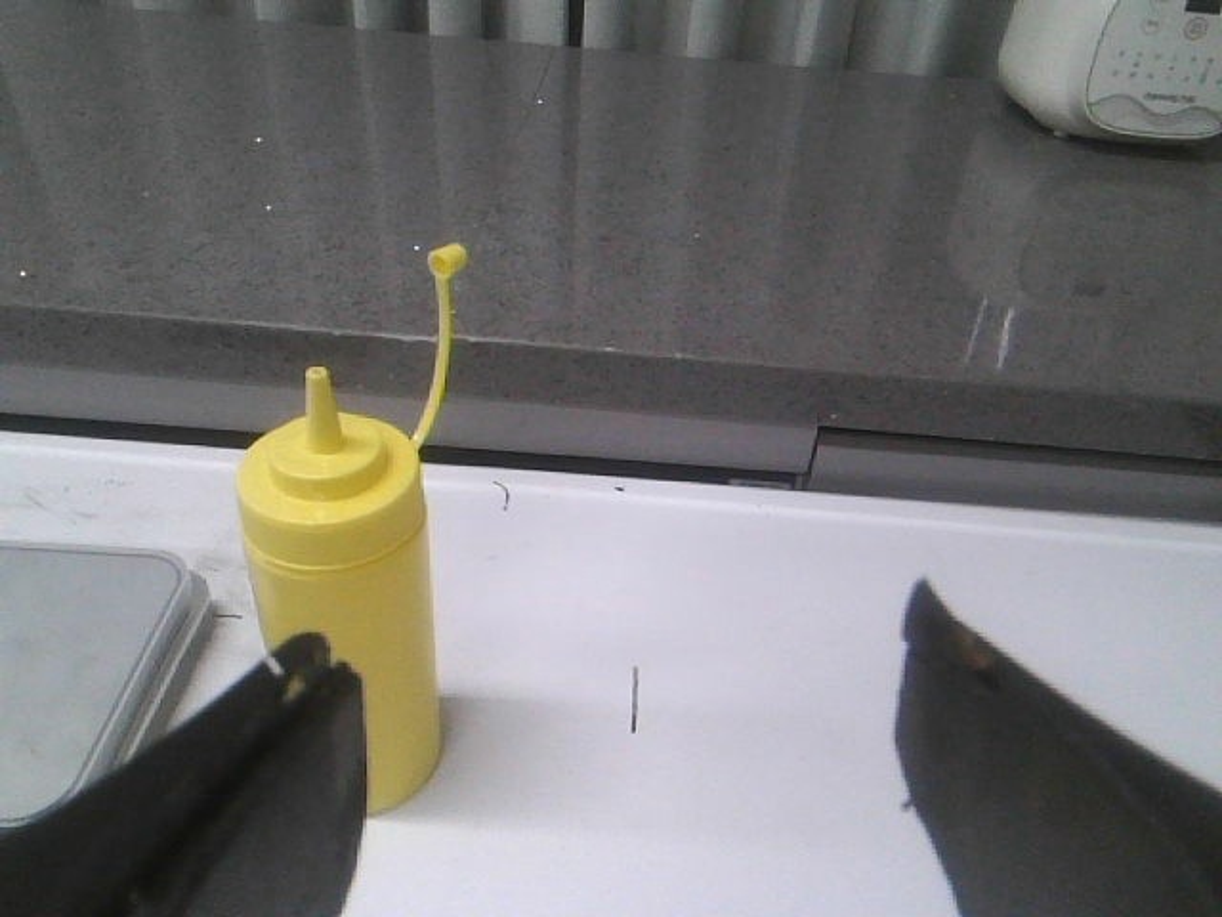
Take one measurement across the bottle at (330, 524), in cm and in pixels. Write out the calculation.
Real size ≈ 5.9 cm
Opposite edges: (243, 520), (426, 529)
Size in the image = √((426 - 243)² + (529 - 520)²) = 183 px
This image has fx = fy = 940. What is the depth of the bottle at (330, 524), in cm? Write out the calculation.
Depth = focal length · real size / size in the image = 940 · 5.9 / 183 = 30.3 cm
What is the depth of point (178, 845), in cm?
7.3
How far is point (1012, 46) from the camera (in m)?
0.91
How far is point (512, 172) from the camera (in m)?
0.73
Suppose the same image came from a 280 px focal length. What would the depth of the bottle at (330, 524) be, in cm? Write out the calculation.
Depth = focal length · real size / size in the image = 280 · 5.9 / 183 = 9.0 cm
